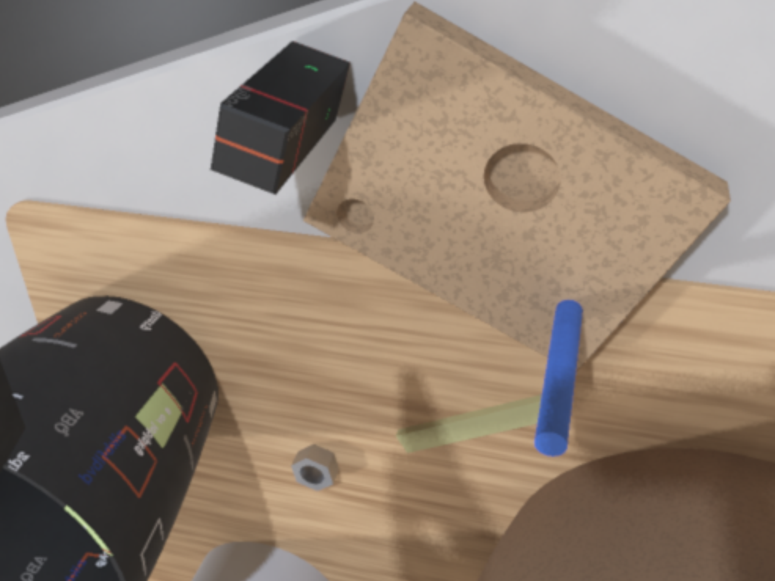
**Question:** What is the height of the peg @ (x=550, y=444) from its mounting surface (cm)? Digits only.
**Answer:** 5.8

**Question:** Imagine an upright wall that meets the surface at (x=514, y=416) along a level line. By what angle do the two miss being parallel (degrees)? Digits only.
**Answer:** 89

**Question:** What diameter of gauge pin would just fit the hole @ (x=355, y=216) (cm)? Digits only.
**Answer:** 1.2

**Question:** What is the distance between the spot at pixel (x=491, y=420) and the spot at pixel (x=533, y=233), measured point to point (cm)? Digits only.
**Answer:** 8.5

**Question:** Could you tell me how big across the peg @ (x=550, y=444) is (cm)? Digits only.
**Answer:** 0.8

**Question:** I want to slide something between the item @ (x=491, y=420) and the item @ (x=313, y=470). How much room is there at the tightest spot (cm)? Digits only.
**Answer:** 3.3

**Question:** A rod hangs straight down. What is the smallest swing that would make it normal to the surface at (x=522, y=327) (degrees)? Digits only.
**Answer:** 0

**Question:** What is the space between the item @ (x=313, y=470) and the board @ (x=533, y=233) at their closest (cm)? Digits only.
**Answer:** 10.2

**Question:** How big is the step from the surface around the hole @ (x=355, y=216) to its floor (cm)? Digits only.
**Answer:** 0.5

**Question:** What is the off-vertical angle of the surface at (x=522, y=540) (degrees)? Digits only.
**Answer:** 13

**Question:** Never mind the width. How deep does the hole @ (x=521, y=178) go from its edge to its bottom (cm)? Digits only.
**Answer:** 0.7

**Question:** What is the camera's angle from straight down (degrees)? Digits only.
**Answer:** 38

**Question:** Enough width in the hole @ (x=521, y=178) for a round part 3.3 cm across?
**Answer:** No

